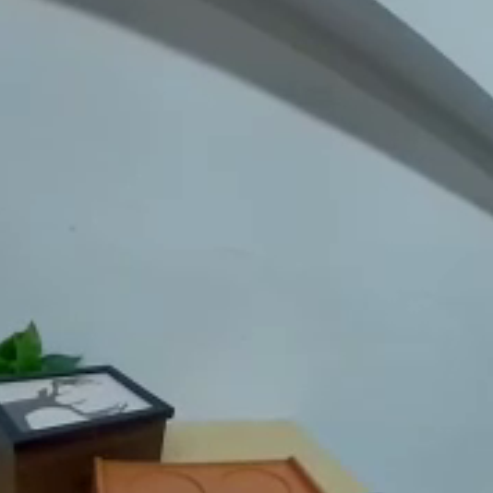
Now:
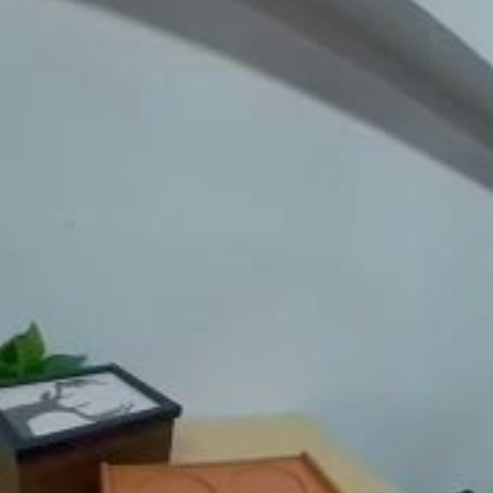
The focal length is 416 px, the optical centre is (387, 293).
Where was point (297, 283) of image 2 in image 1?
[290, 294]
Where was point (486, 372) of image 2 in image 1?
[472, 387]
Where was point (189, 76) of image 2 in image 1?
[194, 90]
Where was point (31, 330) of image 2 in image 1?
[30, 329]
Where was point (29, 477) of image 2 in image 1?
[24, 470]
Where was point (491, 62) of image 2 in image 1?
[485, 86]
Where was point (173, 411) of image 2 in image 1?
[165, 412]
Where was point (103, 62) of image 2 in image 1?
[112, 73]
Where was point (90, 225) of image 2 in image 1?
[92, 230]
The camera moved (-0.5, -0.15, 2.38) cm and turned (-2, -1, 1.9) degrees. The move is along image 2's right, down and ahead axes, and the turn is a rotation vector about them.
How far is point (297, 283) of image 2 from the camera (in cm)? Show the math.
In image 1: (290, 294)
Lens distortion: small
With the camera's turn undone = (290, 294) rotated by (2, 1, -1.9) degrees = (297, 283)
Parallax in x = 297 - 297 = 0 px, too small to triangulate
Depth ≈ 75.3 cm
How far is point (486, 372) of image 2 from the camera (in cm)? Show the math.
In image 1: (472, 387)
Lens distortion: small
With the camera's turn undone = (472, 387) rotated by (2, 1, -1.9) degrees = (482, 369)
Parallax in x = 482 - 486 = -4 px, too small to triangulate
Depth ≈ 121.9 cm
